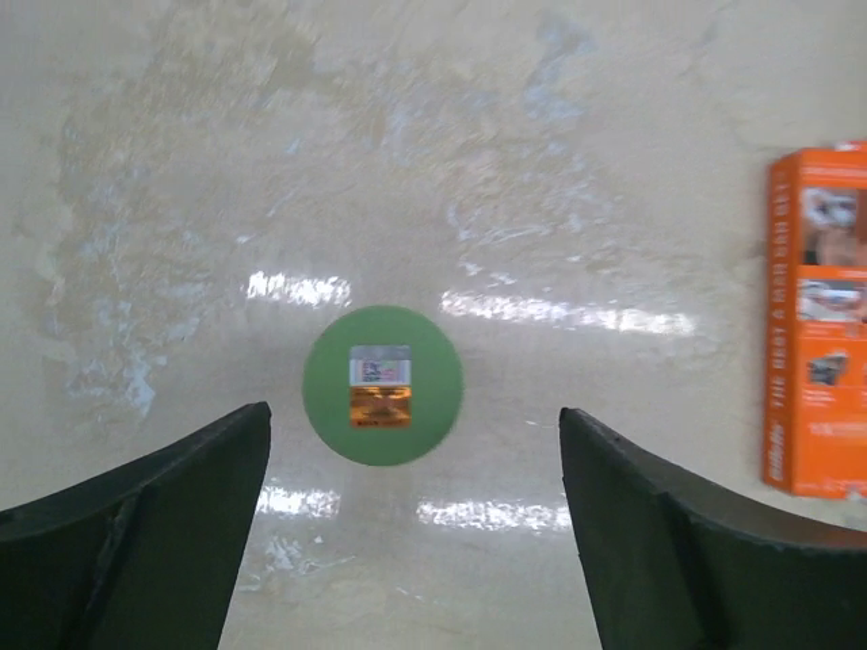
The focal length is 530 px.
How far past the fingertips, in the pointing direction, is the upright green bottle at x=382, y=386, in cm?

1.2

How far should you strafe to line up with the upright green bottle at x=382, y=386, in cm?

0.9 to the left

